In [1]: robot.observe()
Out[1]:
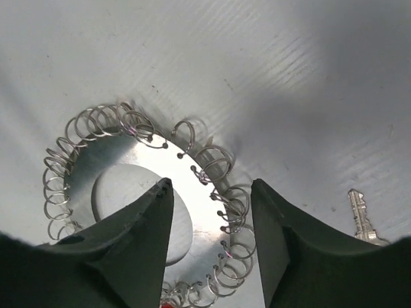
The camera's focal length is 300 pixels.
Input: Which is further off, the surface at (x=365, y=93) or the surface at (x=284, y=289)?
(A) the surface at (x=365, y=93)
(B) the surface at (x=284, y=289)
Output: (A)
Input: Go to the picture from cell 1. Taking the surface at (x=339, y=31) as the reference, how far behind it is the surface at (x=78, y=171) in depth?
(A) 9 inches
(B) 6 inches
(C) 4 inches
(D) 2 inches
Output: (C)
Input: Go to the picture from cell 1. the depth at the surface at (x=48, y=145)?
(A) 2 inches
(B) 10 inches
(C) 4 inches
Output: (B)
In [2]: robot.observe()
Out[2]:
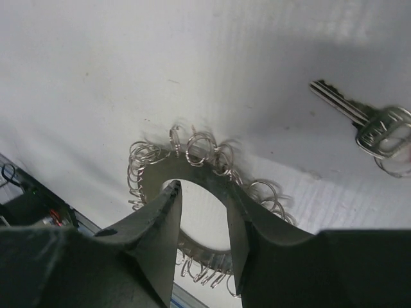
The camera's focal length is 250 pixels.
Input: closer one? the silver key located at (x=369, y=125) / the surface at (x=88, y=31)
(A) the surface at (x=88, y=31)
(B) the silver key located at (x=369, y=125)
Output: (B)
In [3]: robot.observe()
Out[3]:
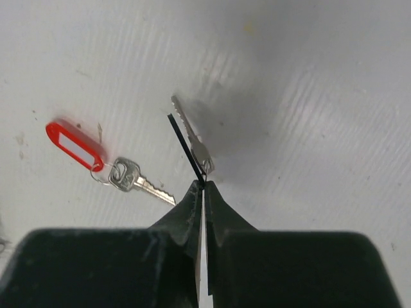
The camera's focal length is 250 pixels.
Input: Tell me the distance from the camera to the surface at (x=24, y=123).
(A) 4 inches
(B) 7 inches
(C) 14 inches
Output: (B)
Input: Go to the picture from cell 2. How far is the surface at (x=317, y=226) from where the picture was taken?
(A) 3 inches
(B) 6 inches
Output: (B)
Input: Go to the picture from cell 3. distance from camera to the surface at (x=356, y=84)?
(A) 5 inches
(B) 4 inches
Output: (A)
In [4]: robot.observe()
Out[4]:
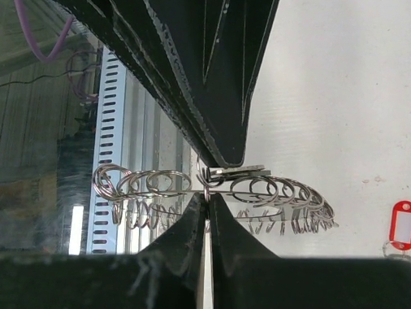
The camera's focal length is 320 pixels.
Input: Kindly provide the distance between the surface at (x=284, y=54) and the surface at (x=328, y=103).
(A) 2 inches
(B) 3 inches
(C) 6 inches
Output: (B)
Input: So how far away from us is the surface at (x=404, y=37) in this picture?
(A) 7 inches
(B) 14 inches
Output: (B)
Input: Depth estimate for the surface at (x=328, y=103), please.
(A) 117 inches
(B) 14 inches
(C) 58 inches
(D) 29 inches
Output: (B)
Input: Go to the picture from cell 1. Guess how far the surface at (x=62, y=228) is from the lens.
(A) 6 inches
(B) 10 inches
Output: (B)
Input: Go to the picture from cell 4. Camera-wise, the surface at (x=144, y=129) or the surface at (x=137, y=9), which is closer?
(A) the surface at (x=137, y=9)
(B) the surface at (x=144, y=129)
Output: (A)
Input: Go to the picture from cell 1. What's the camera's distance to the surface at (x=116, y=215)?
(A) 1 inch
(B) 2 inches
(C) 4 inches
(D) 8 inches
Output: (C)
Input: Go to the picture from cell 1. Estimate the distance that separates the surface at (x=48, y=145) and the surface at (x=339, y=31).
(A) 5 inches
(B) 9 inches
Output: (B)
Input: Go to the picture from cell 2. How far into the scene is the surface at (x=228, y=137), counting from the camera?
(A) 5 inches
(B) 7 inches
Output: (B)
